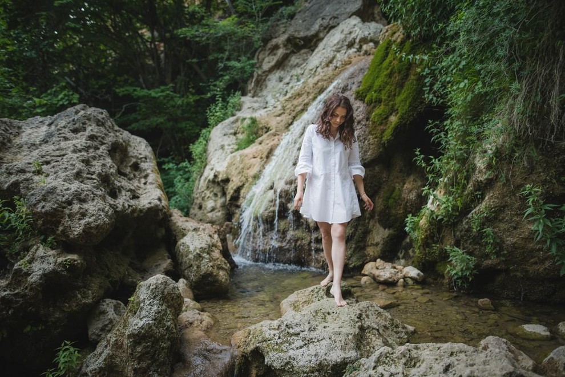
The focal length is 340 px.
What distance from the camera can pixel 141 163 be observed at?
5.63m

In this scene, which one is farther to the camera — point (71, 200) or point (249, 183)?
point (249, 183)

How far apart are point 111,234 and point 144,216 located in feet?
1.68

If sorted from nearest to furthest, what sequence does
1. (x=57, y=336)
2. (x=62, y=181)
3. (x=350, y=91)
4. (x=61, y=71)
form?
1. (x=57, y=336)
2. (x=62, y=181)
3. (x=350, y=91)
4. (x=61, y=71)

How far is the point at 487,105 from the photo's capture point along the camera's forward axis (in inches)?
159

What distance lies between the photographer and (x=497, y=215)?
151 inches

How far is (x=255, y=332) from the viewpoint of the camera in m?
2.81

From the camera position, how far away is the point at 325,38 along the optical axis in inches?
436

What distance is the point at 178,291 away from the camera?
3.17 m

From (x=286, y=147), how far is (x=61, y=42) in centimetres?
903

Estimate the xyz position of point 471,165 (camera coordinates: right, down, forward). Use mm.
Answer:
(2323, -288, 4148)

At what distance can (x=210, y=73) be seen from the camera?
14.3 metres

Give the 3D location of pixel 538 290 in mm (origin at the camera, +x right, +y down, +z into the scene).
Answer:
(2785, 1105, 3664)

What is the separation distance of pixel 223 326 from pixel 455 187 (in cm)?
324

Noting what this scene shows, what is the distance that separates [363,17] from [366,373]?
1151 centimetres

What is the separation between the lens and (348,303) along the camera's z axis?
3281mm

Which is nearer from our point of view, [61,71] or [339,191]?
[339,191]

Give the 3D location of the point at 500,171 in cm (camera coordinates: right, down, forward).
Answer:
(243, -19, 375)

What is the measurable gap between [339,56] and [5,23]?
305 inches

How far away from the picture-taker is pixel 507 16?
3.48 m

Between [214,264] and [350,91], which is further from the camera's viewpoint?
[350,91]

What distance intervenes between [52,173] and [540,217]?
498 centimetres

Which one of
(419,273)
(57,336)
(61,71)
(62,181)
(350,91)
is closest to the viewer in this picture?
(57,336)
